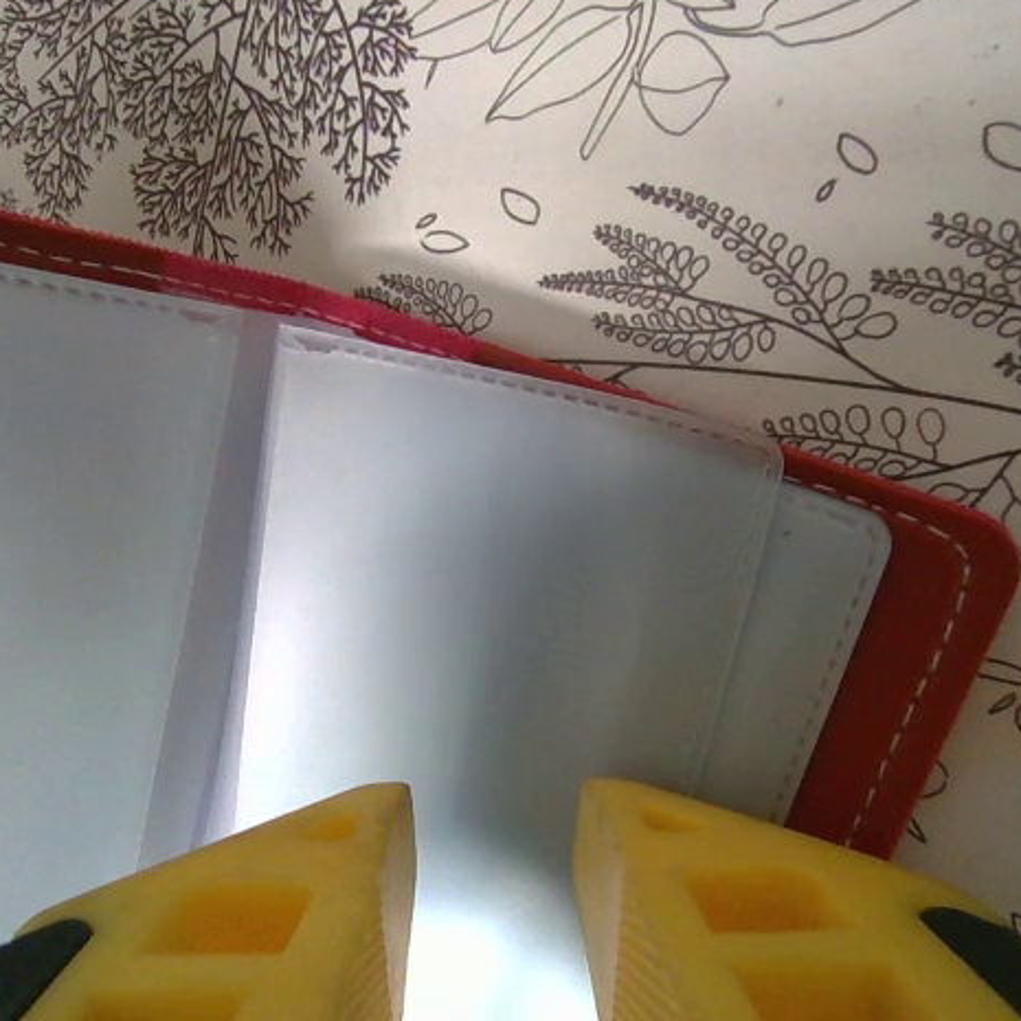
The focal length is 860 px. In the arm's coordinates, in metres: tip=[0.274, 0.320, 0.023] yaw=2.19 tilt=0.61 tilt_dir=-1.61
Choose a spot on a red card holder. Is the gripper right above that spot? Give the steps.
Red card holder: at (947, 587)
Spot straight below the gripper: (512, 810)
Gap right in the image ≈ 0.042 m
Gap up in the image ≈ 0.028 m
Image right, in the arm's axes = (cos(yaw), sin(yaw)) = (cos(2.19), sin(2.19)) = (-0.580, 0.814)
Image up, in the arm's axes = (-sin(yaw), cos(yaw)) = (-0.814, -0.580)
Move = gap right × image right + gap up × image up = 0.042 × (-0.580, 0.814) + 0.028 × (-0.814, -0.580) = (-0.047, 0.018) m
Target = tip + move = (0.274, 0.320) + (-0.047, 0.018) = (0.227, 0.338) m
Distance to move = √((-0.047)² + 0.018²) = 0.050 m
Lined up (within 0.02 m)? 0.050 ≥ 0.02, so no
